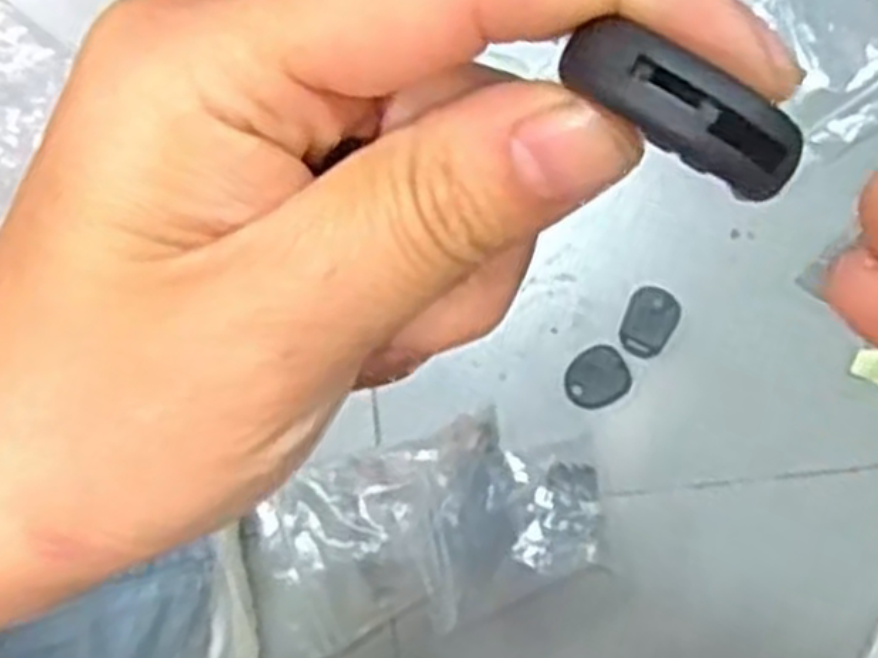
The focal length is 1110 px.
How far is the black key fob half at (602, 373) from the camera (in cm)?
63.9
